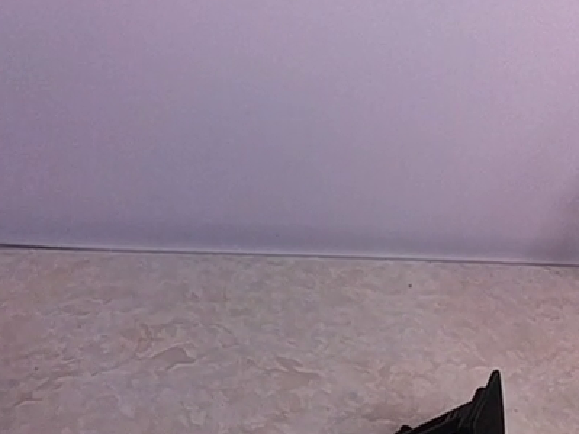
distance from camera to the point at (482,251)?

The depth of the point at (482,251) is 756 millimetres.

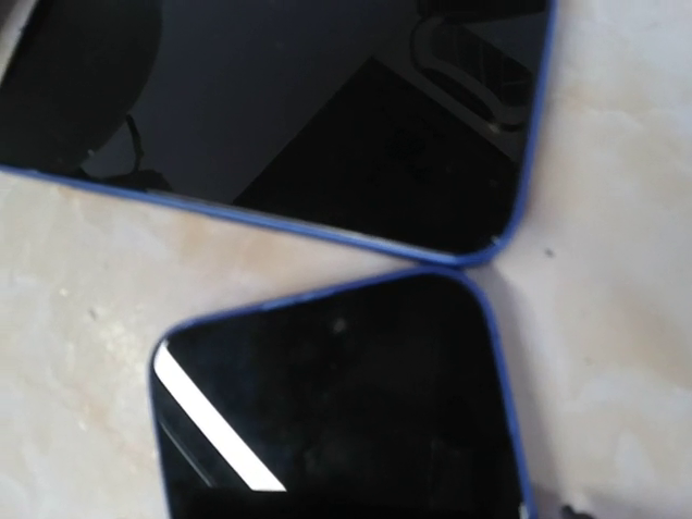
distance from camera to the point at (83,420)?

The depth of the point at (83,420) is 121 millimetres.

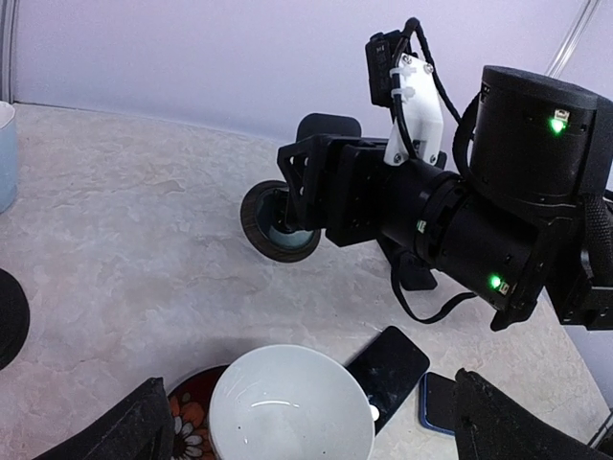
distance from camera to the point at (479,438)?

The depth of the point at (479,438) is 75 millimetres.

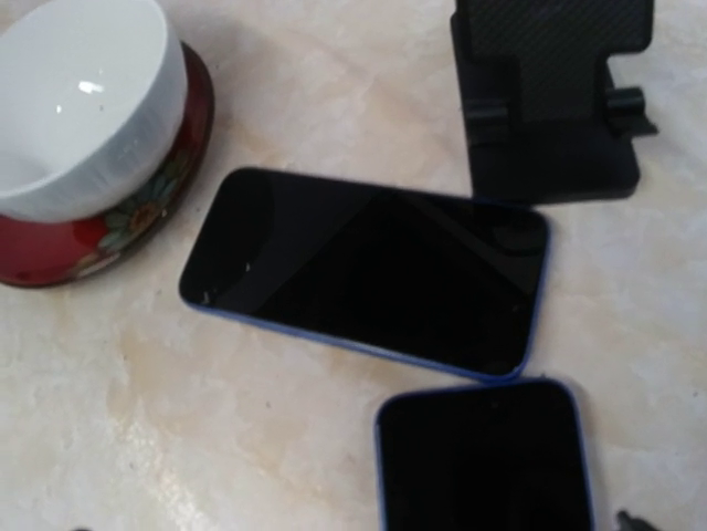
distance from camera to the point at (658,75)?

The depth of the point at (658,75) is 237 millimetres.

